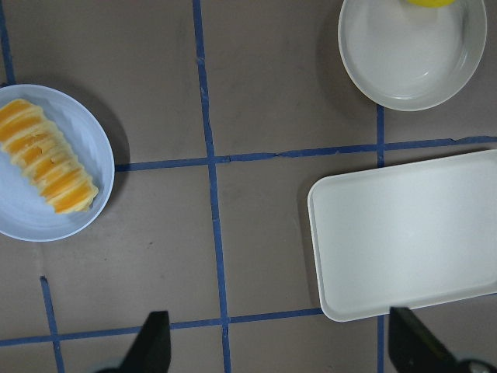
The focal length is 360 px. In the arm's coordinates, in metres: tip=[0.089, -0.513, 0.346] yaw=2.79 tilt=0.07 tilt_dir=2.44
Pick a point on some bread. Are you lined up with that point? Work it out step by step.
Bread: pixel (33, 141)
Where the gripper would land: (244, 199)
Error right in the picture ≈ -0.253 m
Error up in the picture ≈ 0.085 m
Picture right, in the arm's axes = (cos(yaw), sin(yaw)) = (cos(2.79), sin(2.79)) = (-0.939, 0.344)
Picture up, in the arm's axes = (-sin(yaw), cos(yaw)) = (-0.344, -0.939)
Move = error right · picture right + error up · picture up = -0.253 · (-0.939, 0.344) + 0.085 · (-0.344, -0.939) = (0.208, -0.167) m
Goal = tip + move = (0.089, -0.513) + (0.208, -0.167) = (0.297, -0.680) m
Distance to move = √(0.208² + (-0.167)²) = 0.267 m
Lined up (within 0.02 m)? 0.267 ≥ 0.02, so no
